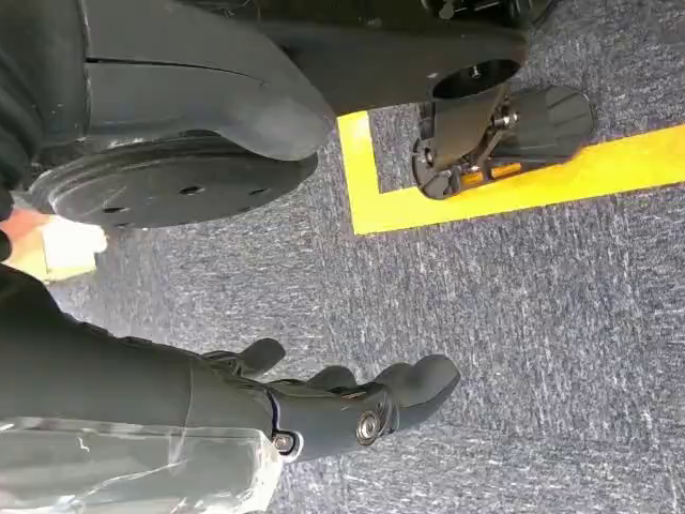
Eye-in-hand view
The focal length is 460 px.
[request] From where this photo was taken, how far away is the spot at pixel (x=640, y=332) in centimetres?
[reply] ~53.9 centimetres
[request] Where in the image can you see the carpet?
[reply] (x=573, y=322)
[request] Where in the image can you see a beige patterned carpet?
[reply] There isn't a beige patterned carpet in this view.
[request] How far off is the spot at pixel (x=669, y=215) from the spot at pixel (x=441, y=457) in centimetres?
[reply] ~44.8 centimetres
